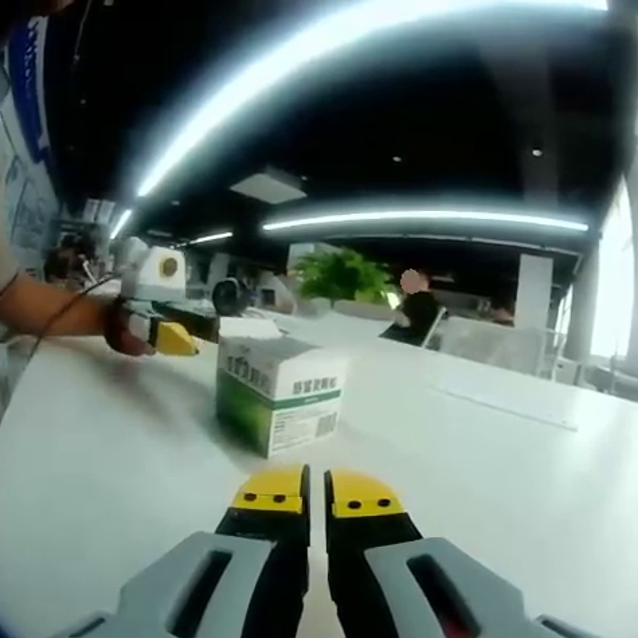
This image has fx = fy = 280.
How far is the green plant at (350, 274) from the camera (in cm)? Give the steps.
Physical size: about 31.7 cm
Opposite edges: (297, 271), (389, 277)
Size in pixels = sqrt((389 - 297)^2 + (277 - 271)^2) = 92 px
Distance = focal length * physical size / size in pixels = 280 * 31.7 / 92 = 96.5 cm
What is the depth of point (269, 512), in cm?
7.3
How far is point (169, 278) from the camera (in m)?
0.29
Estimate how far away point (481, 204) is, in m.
3.11
